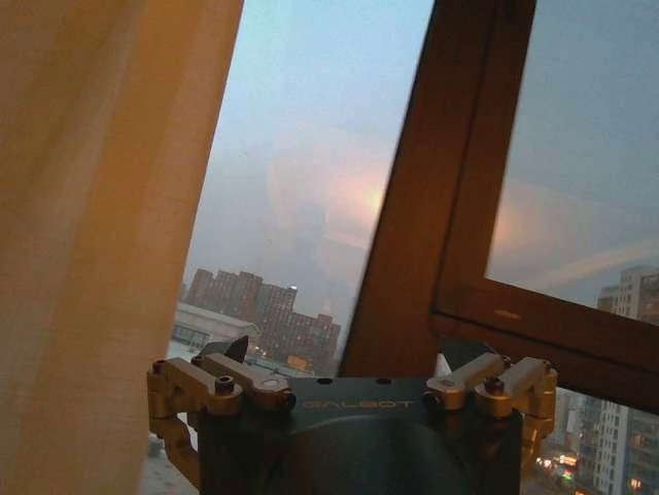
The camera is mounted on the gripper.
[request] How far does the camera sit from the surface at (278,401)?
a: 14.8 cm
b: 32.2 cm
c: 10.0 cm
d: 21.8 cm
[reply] d
